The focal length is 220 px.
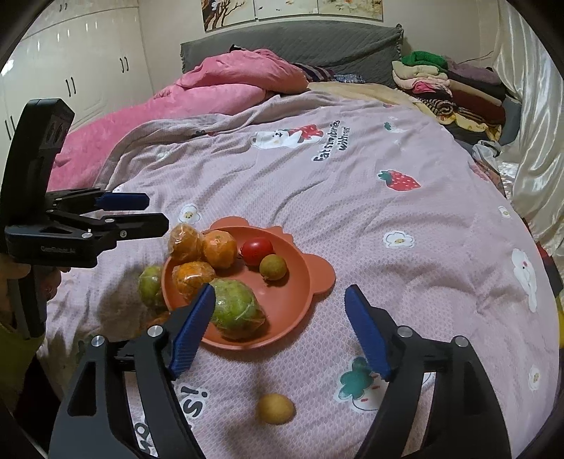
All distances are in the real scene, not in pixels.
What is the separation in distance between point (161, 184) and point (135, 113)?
311 mm

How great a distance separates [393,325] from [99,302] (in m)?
0.295

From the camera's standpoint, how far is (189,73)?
76.4cm

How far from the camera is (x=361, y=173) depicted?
312mm

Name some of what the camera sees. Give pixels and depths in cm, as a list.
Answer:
- bed (353, 212): 24.5 cm
- orange plate (293, 311): 17.0 cm

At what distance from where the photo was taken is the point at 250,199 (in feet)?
0.955

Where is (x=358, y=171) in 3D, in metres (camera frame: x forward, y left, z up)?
(0.317, -0.126, 0.097)

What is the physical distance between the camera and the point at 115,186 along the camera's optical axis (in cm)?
35.6

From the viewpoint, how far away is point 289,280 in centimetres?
20.0

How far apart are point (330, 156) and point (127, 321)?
393 millimetres

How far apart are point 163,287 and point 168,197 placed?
171 millimetres

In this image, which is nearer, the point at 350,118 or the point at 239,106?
the point at 350,118

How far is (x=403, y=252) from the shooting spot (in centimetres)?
19.0

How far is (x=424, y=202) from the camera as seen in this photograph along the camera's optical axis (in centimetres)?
24.4

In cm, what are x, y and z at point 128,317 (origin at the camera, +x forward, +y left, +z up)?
(18.0, 16.5, -9.3)

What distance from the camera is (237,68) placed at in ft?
2.267

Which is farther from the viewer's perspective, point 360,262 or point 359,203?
point 359,203

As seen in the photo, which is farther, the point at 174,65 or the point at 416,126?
the point at 174,65
